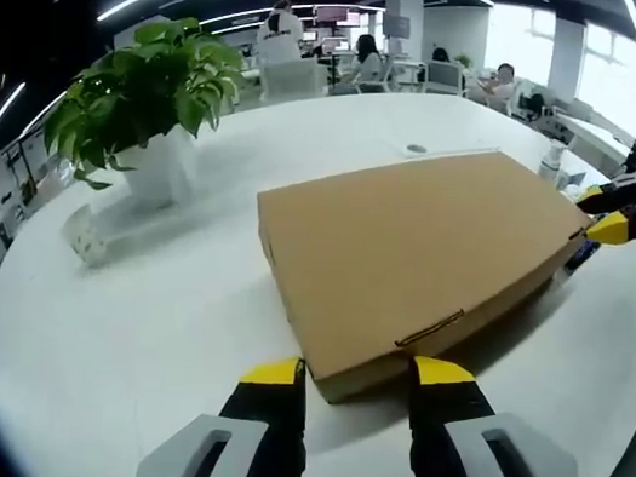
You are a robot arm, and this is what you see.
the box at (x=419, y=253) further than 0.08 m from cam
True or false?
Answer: True
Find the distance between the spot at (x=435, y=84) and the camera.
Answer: 2.327 m
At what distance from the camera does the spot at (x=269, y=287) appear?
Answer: 0.250 m
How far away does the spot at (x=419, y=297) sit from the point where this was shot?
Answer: 0.123 m
